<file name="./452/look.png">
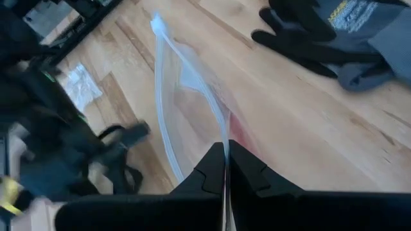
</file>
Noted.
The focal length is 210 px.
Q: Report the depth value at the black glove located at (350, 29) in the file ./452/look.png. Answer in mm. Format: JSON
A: {"answer_mm": 246}
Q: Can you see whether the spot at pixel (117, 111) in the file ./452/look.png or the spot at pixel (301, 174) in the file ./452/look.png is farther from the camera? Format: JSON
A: {"answer": "spot at pixel (117, 111) in the file ./452/look.png"}
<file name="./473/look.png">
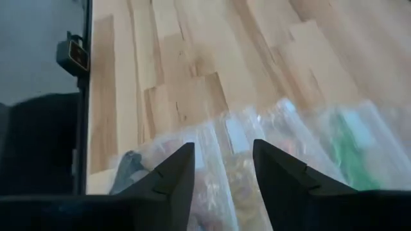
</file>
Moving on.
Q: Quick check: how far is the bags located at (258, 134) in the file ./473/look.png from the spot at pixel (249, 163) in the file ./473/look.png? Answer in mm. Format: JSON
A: {"answer_mm": 37}
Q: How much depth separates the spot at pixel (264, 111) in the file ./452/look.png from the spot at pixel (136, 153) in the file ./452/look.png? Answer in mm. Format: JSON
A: {"answer_mm": 61}
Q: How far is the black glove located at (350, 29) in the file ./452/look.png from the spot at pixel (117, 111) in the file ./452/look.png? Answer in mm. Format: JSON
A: {"answer_mm": 372}
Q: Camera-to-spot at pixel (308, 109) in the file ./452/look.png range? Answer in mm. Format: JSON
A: {"answer_mm": 244}
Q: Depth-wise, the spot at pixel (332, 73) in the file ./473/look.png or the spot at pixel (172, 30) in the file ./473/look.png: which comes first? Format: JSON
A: {"answer": "spot at pixel (332, 73) in the file ./473/look.png"}
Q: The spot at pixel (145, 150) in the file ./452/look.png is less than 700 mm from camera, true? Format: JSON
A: {"answer": true}
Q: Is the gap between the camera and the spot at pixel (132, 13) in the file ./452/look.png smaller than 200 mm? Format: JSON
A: {"answer": false}
